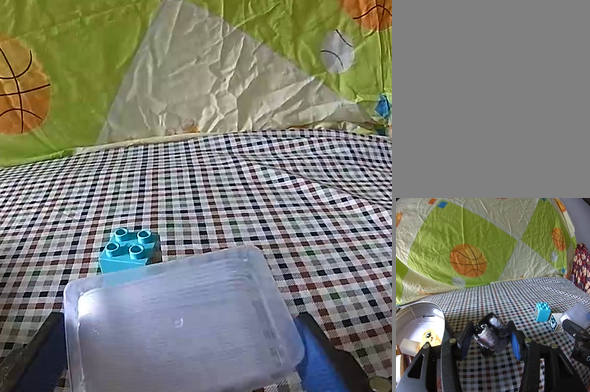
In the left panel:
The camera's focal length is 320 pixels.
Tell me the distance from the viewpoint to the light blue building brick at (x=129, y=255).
18.8 centimeters
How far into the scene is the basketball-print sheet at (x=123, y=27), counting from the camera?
36.3 centimeters
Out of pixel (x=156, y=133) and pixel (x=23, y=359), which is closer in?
pixel (x=23, y=359)
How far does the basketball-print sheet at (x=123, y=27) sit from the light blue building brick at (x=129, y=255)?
31.1 centimeters
